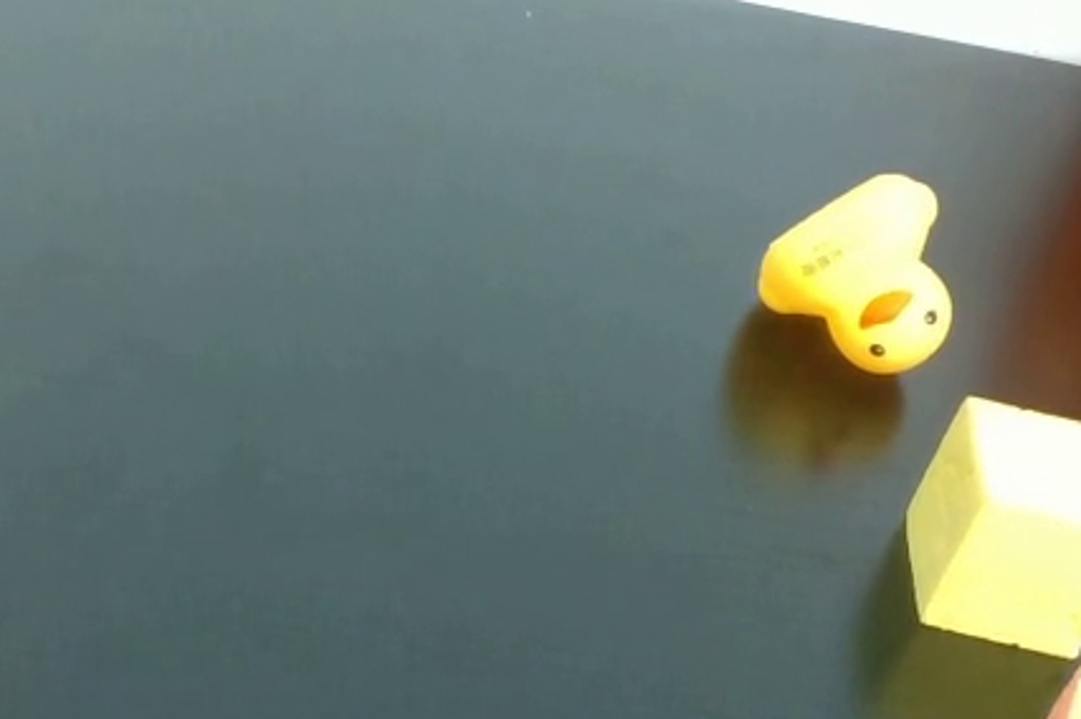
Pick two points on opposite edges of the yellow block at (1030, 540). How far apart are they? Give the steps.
True size ≈ 4.8 cm
Opposite edges: (1006, 641), (1059, 420)
Size in the image = √((1059 − 1006)² + (641 − 420)²) = 227 px
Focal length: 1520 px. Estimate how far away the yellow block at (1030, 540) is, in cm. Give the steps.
Distance = focal length × true size / size in the image = 1520 × 4.8 / 227 = 32.1 cm
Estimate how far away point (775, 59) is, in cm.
53.1
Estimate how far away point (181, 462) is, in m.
0.316
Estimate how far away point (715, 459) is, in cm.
35.2
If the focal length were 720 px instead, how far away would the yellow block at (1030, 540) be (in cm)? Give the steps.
Distance = focal length × true size / size in the image = 720 × 4.8 / 227 = 15.2 cm
